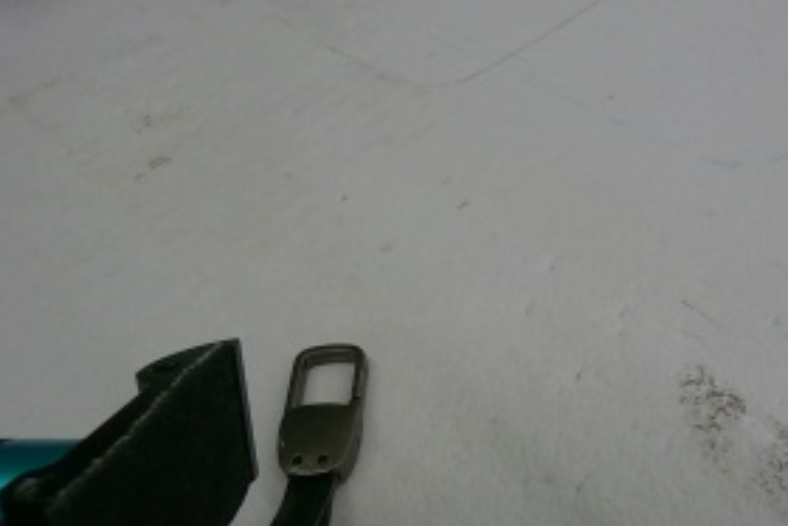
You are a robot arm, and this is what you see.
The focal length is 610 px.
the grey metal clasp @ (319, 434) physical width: 20 mm
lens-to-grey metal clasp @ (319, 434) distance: 158 mm
